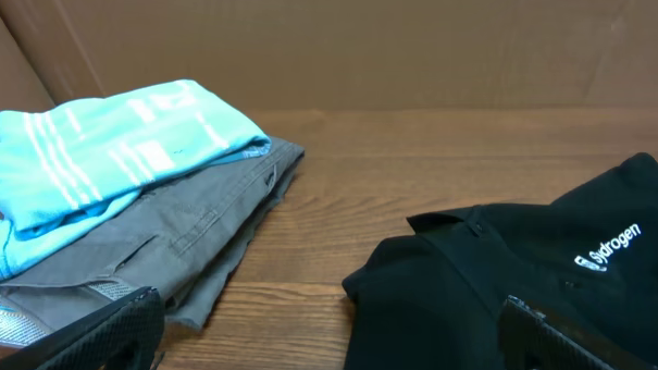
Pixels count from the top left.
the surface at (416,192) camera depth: 0.403 meters
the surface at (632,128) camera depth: 0.507 meters
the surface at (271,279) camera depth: 0.307 meters
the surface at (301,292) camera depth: 0.295 meters
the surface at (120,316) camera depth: 0.077 meters
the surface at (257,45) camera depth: 0.548 meters
